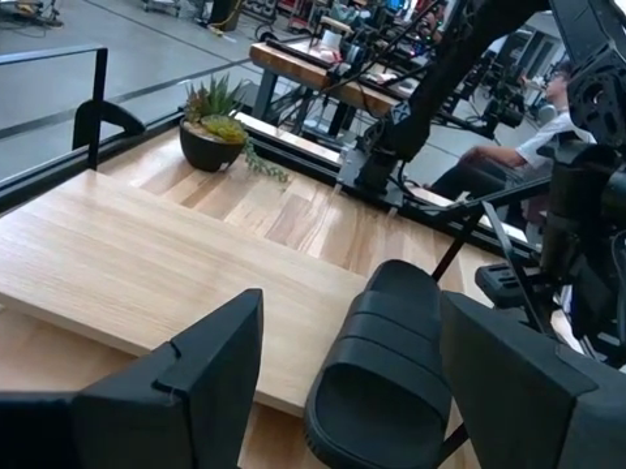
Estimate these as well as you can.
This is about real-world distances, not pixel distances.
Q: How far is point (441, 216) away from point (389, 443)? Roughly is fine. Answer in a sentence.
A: The segment joining point (441, 216) and point (389, 443) has a length of 56 cm.
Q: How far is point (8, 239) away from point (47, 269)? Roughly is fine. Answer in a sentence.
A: The segment joining point (8, 239) and point (47, 269) has a length of 5 cm.
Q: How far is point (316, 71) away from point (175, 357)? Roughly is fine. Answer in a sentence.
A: The segment joining point (316, 71) and point (175, 357) has a length of 183 cm.
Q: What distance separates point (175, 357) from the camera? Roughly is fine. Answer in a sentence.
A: From the look of it, point (175, 357) is 7 cm from the camera.
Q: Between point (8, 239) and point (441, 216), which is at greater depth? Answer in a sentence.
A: Out of point (8, 239) and point (441, 216), the one further from the camera is point (441, 216).
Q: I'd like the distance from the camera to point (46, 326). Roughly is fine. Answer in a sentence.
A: From where the picture was taken, point (46, 326) is about 35 cm away.
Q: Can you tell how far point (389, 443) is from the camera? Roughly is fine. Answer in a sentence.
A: From the look of it, point (389, 443) is 27 cm from the camera.
